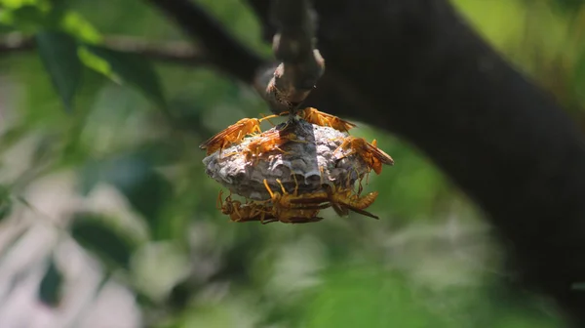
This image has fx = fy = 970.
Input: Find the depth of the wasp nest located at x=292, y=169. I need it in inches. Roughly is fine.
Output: The camera is 11 in from the wasp nest located at x=292, y=169.
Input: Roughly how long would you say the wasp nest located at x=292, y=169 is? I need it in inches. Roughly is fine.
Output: Around 2 in long.
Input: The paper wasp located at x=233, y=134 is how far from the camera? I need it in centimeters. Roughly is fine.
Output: I'd estimate 30 cm.
